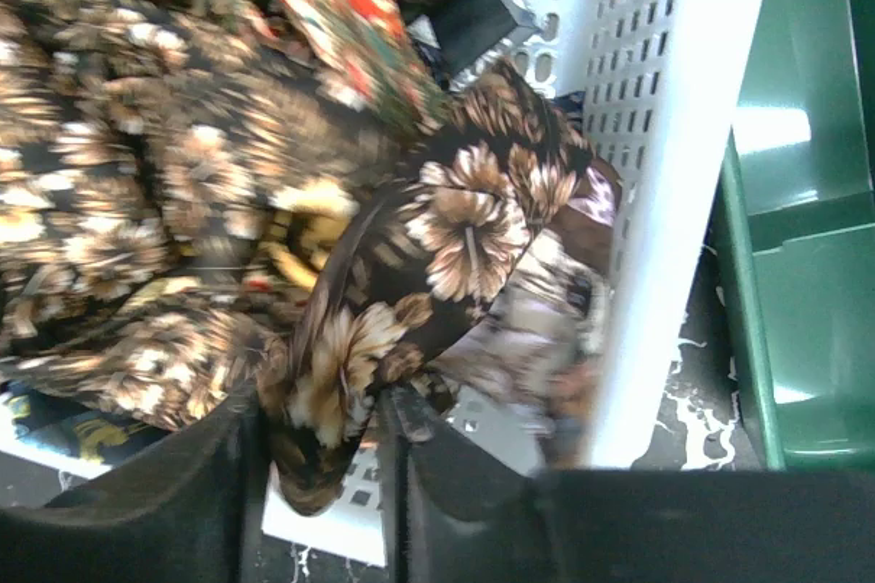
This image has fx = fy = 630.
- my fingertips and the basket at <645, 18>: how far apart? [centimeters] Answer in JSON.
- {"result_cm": 14.6}
